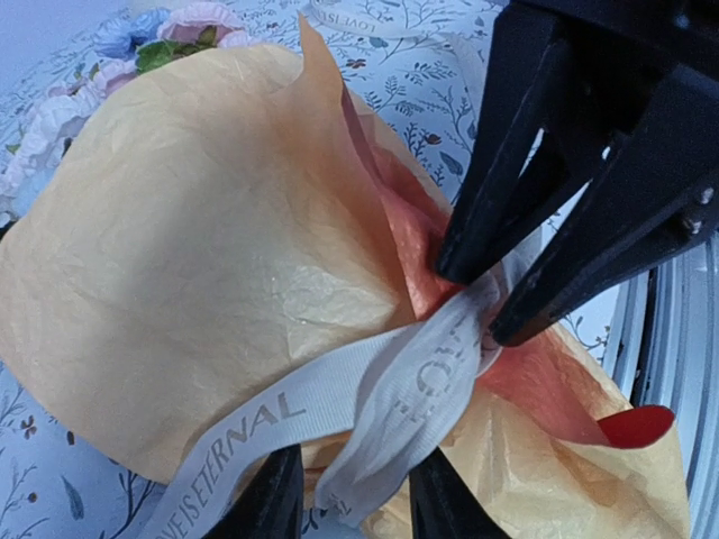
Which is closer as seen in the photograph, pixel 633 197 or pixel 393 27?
pixel 633 197

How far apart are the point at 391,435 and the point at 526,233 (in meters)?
0.071

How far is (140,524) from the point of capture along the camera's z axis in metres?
0.136

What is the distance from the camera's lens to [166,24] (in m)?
0.215

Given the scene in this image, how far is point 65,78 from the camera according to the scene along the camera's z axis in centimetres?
32.7

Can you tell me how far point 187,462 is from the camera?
0.332 ft

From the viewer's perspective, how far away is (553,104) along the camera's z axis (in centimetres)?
8.3

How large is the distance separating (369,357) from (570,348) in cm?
9.3

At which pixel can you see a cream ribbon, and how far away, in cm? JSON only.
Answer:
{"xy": [413, 387], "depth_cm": 8.8}

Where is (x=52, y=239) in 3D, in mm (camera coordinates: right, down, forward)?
(-114, -9, 112)

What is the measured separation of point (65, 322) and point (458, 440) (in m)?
0.148

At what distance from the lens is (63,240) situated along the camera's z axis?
113 mm

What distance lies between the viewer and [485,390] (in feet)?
0.375

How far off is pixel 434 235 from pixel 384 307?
0.093 feet

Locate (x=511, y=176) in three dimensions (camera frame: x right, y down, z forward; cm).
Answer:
(3.9, -2.2, 9.0)

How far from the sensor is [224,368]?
0.121 meters

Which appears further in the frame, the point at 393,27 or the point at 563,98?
the point at 393,27
